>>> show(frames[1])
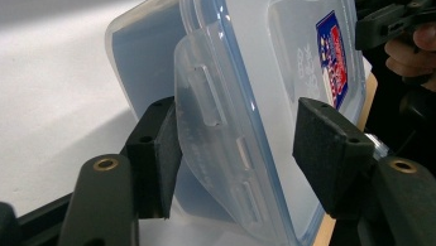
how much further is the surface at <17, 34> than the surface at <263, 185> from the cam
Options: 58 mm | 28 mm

58 mm

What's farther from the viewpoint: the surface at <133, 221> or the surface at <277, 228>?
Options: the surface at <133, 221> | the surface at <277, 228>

the surface at <277, 228>

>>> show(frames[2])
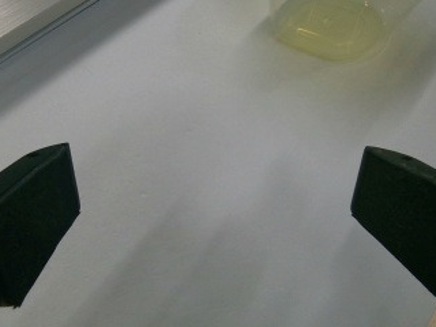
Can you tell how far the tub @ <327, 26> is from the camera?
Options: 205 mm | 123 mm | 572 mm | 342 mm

205 mm

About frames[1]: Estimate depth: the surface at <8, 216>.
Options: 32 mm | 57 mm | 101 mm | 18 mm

57 mm

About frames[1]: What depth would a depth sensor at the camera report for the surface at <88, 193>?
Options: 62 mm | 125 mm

62 mm

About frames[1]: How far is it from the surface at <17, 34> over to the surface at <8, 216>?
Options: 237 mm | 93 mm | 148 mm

148 mm

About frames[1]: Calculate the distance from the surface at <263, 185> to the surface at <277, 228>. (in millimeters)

22 mm.

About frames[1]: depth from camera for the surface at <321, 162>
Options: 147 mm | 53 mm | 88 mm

88 mm

